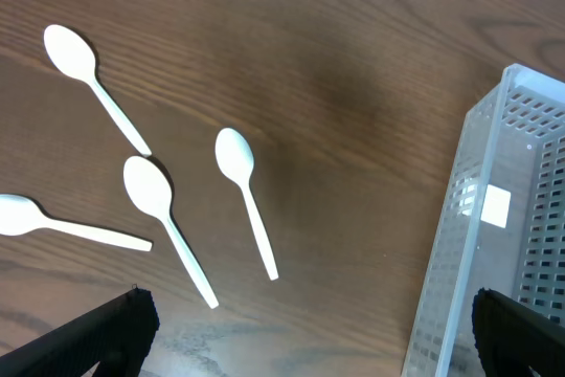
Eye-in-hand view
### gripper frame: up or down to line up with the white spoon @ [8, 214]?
down

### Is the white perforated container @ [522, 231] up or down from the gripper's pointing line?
down

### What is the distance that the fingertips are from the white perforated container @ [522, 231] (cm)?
39.1

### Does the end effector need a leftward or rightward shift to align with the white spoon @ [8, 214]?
left

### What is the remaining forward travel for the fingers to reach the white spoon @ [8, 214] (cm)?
20.5

